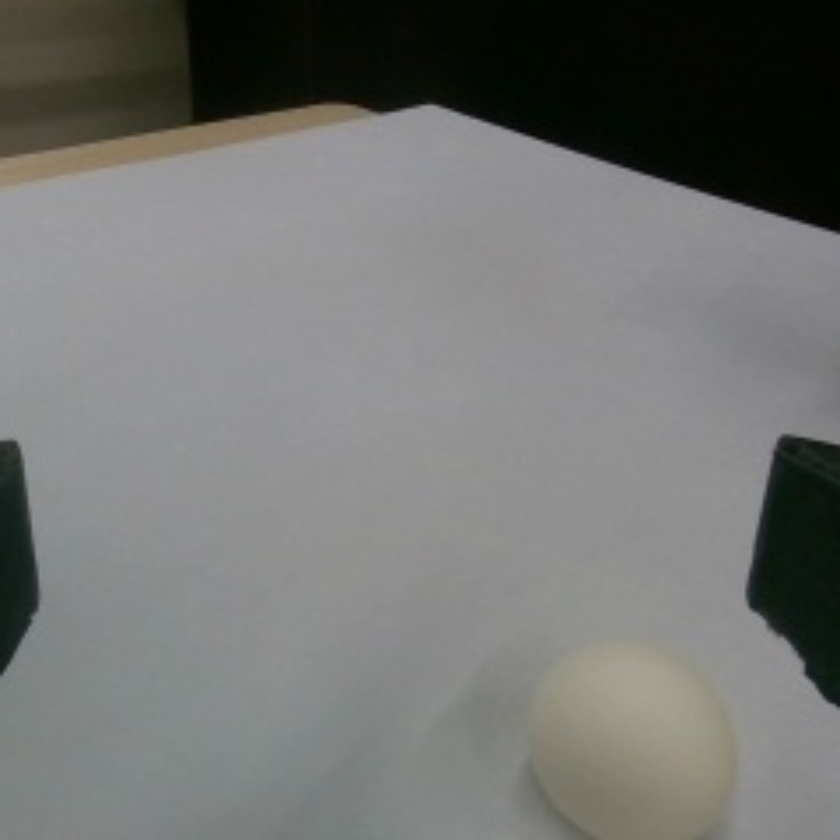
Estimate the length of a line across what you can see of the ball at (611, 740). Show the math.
Physical span ≈ 4.5 cm
Endpoints: (530, 740), (736, 740)
Span in the image = 736 − 530 = 206 px
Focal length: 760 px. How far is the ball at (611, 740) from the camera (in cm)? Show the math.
Distance from the camera = focal length × physical span ÷ span in the image = 760 × 4.5 ÷ 206 = 16.6 cm
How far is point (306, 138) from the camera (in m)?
0.530
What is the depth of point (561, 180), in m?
0.512
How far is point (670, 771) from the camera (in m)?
0.156
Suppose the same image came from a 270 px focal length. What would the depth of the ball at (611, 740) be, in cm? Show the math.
Distance from the camera = focal length × physical span ÷ span in the image = 270 × 4.5 ÷ 206 = 5.9 cm
